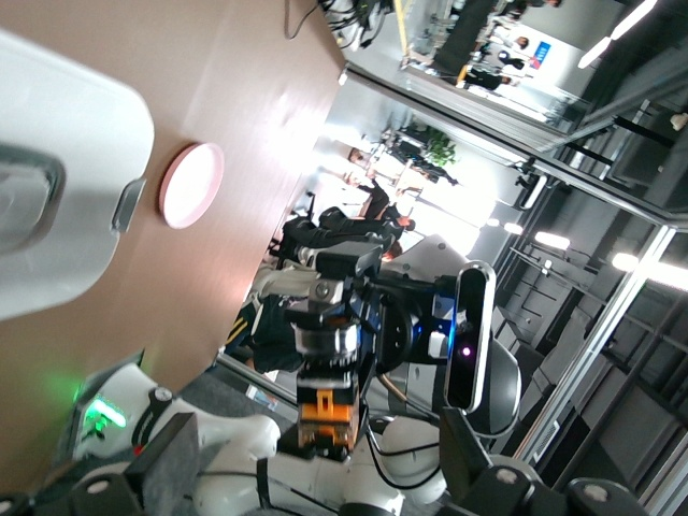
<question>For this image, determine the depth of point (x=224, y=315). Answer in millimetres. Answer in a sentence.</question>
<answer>The distance from the camera to point (x=224, y=315) is 1514 mm.</answer>
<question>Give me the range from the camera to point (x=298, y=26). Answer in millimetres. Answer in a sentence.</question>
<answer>The camera is separated from point (x=298, y=26) by 997 mm.</answer>
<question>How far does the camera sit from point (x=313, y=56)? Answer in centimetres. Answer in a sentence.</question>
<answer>Point (x=313, y=56) sits 116.8 cm from the camera.</answer>
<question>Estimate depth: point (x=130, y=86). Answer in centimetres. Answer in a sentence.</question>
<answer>The z-distance from the camera to point (x=130, y=86) is 60.0 cm.</answer>
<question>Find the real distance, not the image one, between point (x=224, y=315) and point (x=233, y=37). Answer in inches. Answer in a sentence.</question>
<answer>The distance separating point (x=224, y=315) and point (x=233, y=37) is roughly 38.9 in.</answer>
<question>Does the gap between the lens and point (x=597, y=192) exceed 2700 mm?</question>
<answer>No</answer>
